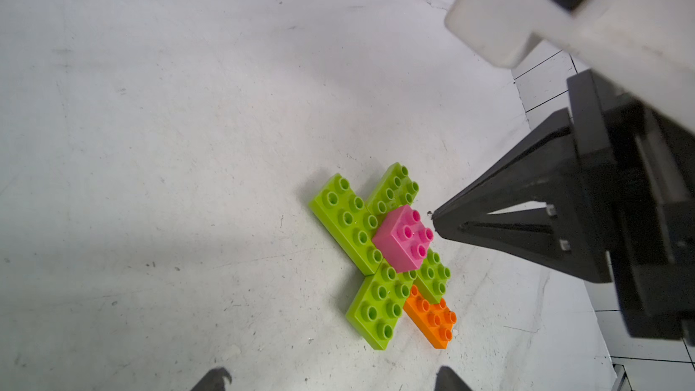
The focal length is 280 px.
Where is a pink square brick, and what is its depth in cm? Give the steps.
Position in the image: (401, 239)
Opposite edges: (387, 215), (421, 262)
Size in the image = sqrt((421 - 387)^2 + (262 - 215)^2) = 58 px
Physical size ≈ 3.8 cm
Distance from the camera = focal length * physical size / size in the image = 280 * 3.8 / 58 = 18.3 cm
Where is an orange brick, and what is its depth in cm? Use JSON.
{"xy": [435, 319], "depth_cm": 22.4}
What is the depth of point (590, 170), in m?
0.104
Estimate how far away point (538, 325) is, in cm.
36.5
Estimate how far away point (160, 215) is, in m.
0.141
